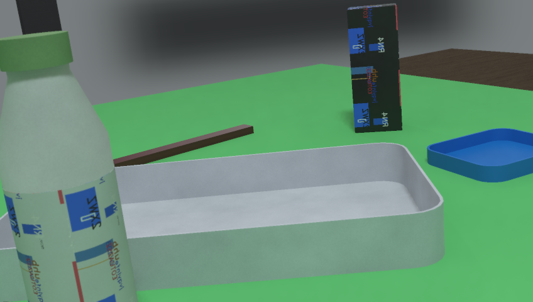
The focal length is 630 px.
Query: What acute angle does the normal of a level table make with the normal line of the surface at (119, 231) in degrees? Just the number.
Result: 90
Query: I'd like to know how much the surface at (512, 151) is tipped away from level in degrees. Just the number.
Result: 0
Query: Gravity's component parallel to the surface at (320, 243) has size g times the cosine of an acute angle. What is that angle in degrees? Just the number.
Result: 0
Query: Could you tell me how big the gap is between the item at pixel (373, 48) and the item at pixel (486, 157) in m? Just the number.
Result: 0.097
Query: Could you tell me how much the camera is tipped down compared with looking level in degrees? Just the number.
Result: 15
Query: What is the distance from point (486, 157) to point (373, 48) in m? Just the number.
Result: 0.171
